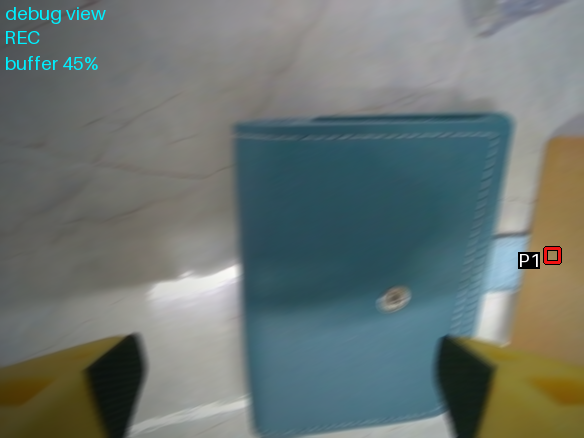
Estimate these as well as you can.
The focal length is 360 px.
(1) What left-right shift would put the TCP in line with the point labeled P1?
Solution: 8.8 cm right
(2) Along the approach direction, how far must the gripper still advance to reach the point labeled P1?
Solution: around 3.3 cm
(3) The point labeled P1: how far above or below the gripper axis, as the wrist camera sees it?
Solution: 1.0 cm up
